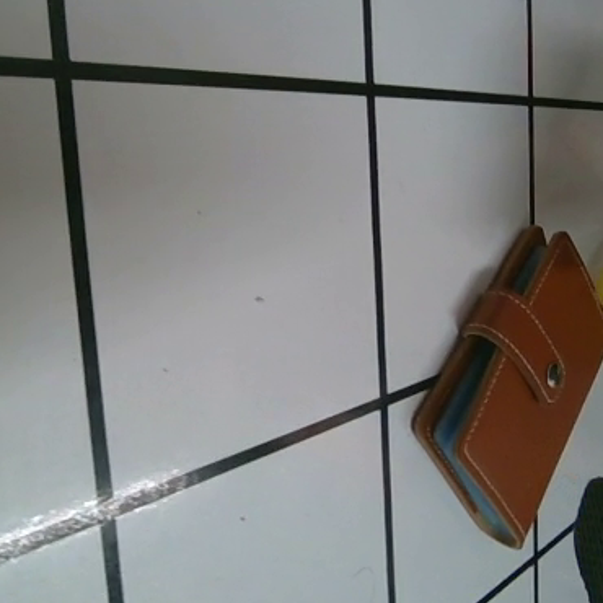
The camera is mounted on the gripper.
**With the camera held level facing south, which way from centre lies the card holder at column 494, row 422, east or west?**
west

**Which image direction, right or left, takes a centred tool toward the card holder at column 494, row 422?**
right

